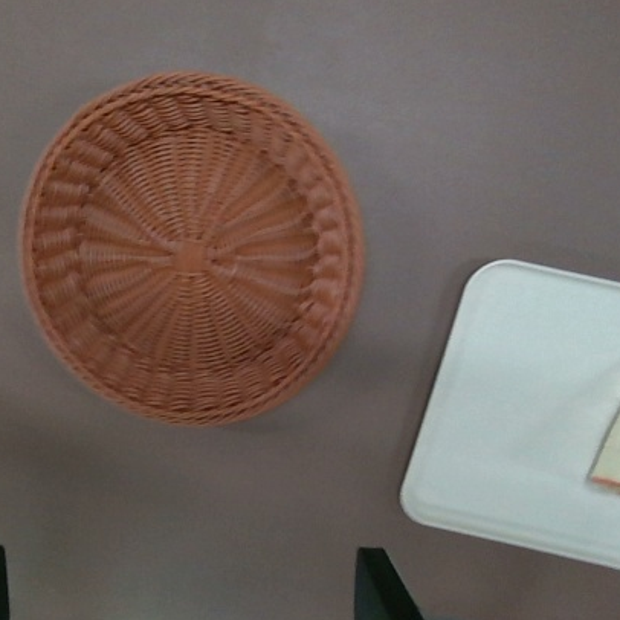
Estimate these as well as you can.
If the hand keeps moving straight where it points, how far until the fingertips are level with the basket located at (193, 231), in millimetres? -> roughly 391 millimetres
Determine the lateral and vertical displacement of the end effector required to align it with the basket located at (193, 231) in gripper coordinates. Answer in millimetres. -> left 19 millimetres, up 109 millimetres
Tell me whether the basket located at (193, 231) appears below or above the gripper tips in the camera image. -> above
